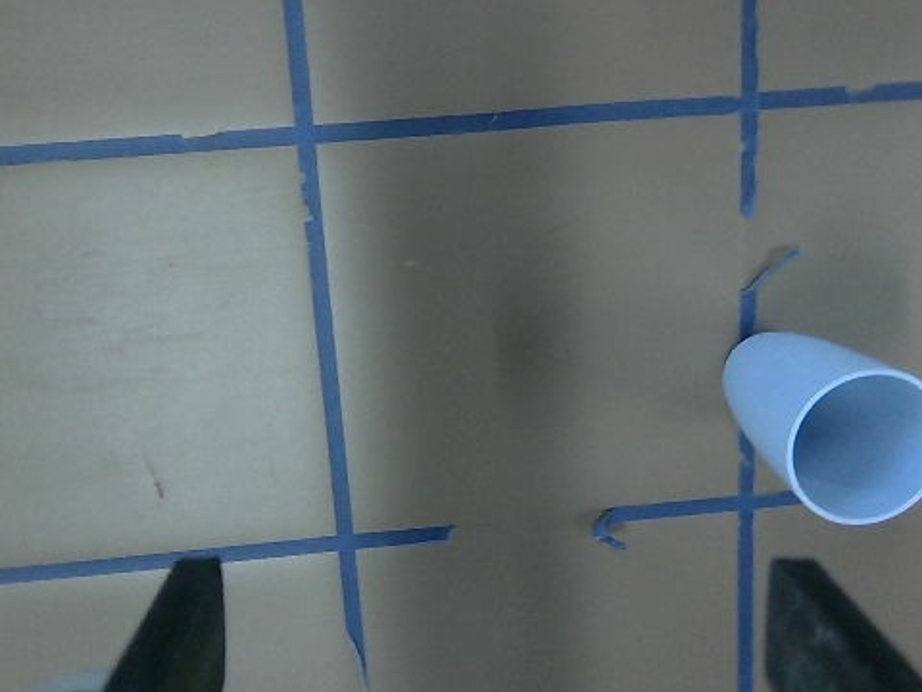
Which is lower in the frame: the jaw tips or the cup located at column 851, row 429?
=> the jaw tips
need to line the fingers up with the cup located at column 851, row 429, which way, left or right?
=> right
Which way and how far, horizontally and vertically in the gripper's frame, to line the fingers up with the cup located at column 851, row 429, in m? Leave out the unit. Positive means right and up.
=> [0.217, -0.069]
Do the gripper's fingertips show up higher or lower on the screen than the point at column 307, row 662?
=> higher
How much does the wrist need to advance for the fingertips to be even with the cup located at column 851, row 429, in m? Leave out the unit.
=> 0.315
